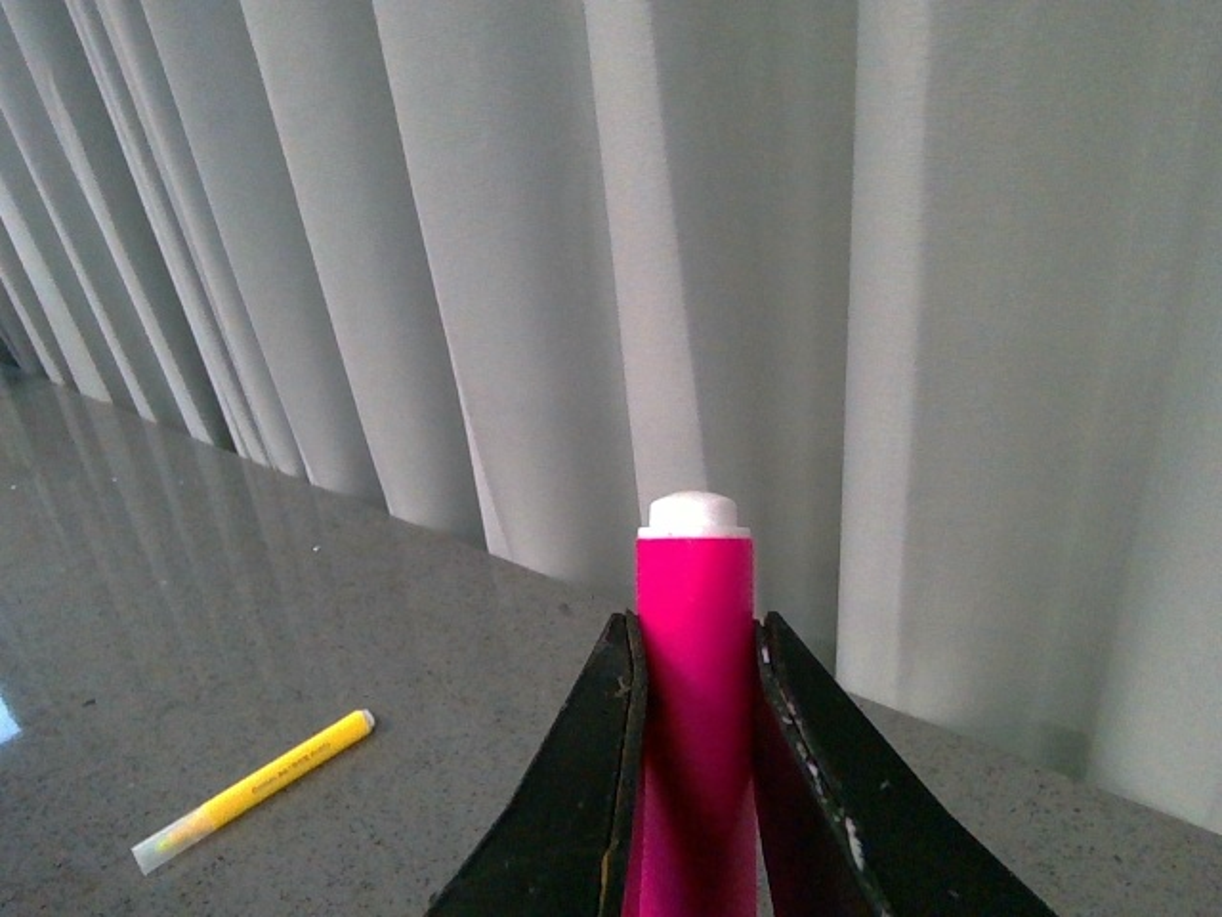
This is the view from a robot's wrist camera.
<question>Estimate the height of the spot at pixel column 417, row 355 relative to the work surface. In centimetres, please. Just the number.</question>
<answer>16.5</answer>
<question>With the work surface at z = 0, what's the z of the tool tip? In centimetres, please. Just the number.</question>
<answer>26.4</answer>
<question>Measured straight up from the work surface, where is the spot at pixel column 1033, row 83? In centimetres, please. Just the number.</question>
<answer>32.0</answer>
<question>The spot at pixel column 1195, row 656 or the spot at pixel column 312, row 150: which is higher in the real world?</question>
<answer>spot at pixel column 312, row 150</answer>
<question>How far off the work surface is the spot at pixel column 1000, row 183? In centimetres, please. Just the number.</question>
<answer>28.5</answer>
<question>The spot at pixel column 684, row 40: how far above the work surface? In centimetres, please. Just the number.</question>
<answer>35.4</answer>
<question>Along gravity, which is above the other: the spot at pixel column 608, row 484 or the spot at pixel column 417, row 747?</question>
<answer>spot at pixel column 608, row 484</answer>
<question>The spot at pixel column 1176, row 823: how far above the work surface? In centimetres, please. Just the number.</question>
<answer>0.0</answer>
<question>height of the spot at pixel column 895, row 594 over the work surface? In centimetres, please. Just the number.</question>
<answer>8.3</answer>
